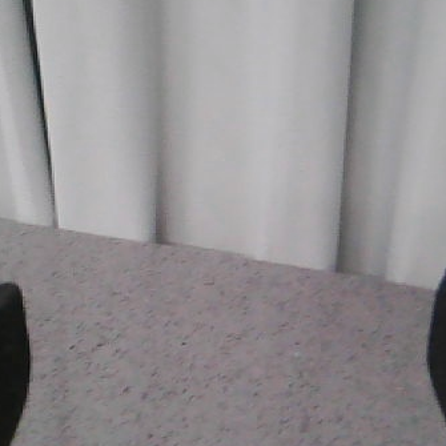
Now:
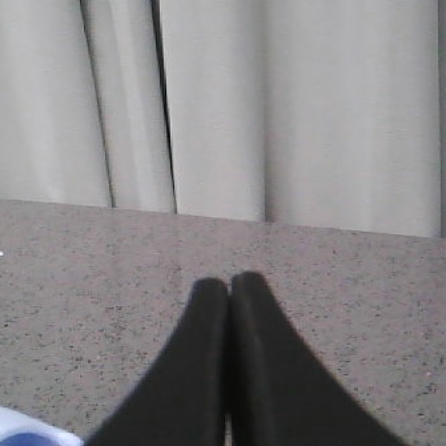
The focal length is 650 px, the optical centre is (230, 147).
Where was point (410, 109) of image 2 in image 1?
[312, 139]
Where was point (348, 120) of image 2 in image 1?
[246, 141]
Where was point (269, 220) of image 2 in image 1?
[159, 240]
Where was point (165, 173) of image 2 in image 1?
[44, 182]
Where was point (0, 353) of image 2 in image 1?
out of view
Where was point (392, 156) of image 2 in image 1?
[290, 184]
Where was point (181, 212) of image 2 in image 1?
[62, 226]
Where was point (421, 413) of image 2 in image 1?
out of view
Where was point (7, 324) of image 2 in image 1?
out of view
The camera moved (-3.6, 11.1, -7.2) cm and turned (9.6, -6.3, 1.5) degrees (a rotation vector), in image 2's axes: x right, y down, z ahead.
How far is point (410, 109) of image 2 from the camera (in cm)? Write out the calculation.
Match in image 1: (312, 139)
Lens distortion: small
Corrected for the turn = (312, 139) rotated by (-9.6, 6.3, -1.5) degrees = (389, 247)
Parallax in y = 247 - 109 = 138 px
Pixels from centre = 247 - 147 = 100 px
Depth = (focal length * move down - pixels from centre * move ahead) / parallax = (650 * 11.1 - 100 * (-7.2)) / 138 = (7215 - (-720)) / 138 = 7935 / 138 = 57.5 cm
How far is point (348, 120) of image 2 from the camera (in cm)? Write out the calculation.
Match in image 1: (246, 141)
Lens distortion: small
Corrected for the turn = (246, 141) rotated by (-9.6, 6.3, -1.5) degrees = (320, 250)
Parallax in y = 250 - 120 = 130 px
Pixels from centre = 250 - 147 = 103 px
Depth = (focal length * move down - pixels from centre * move ahead) / parallax = (650 * 11.1 - 103 * (-7.2)) / 130 = (7215 - (-741.6)) / 130 = 7956.6 / 130 = 61.2 cm
